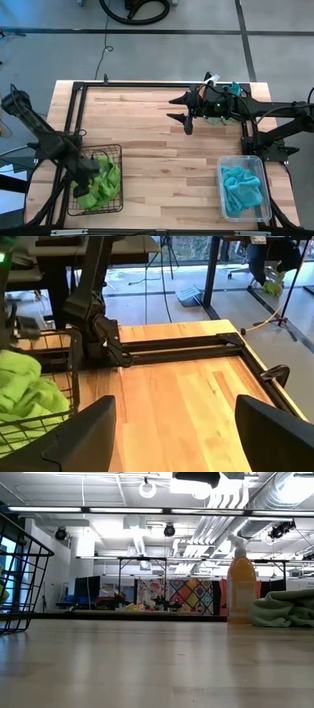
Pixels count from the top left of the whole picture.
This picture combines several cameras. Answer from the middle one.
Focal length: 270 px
Of the spot at pixel (61, 284) and the spot at pixel (231, 274), the camera is farther from the spot at pixel (231, 274).
Measured point to point, the spot at pixel (300, 349) and the spot at pixel (91, 358) are 208.6 centimeters apart.
Looking through the camera, the spot at pixel (298, 319) is about 267.2 centimeters away.
The z-distance from the camera to the spot at pixel (25, 360) is 48.9 centimeters.
Along the camera's viewing axis, the spot at pixel (300, 349) is 223.7 centimeters out.
